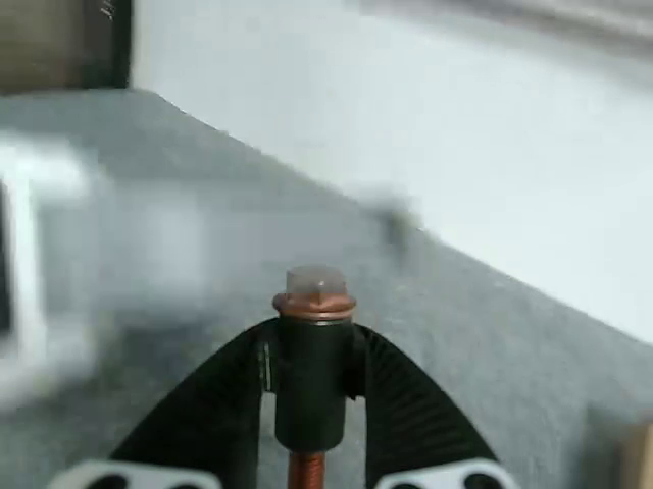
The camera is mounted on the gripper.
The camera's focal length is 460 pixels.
camera-to-point x=28, y=127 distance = 0.54m
point x=602, y=46 depth estimate = 0.36m
depth reading for point x=115, y=331 = 0.30m
3D distance between point x=28, y=127 and point x=602, y=46 = 0.59m
point x=106, y=319 observed depth = 0.30m
